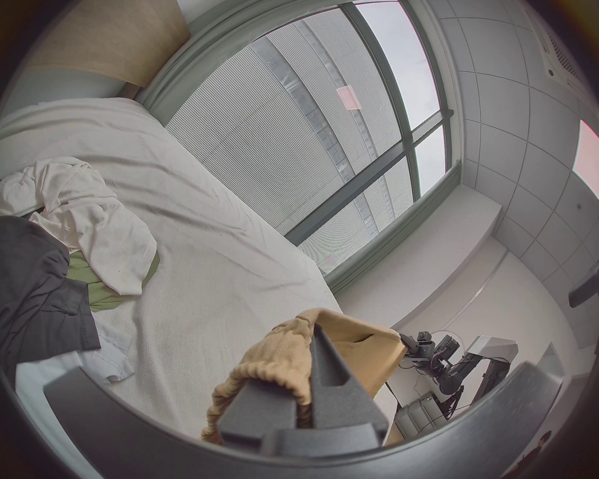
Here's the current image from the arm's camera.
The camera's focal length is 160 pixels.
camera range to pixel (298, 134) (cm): 105
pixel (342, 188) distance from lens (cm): 147
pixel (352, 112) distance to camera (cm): 107
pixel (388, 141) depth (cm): 135
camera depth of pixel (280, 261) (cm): 86
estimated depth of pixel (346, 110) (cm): 105
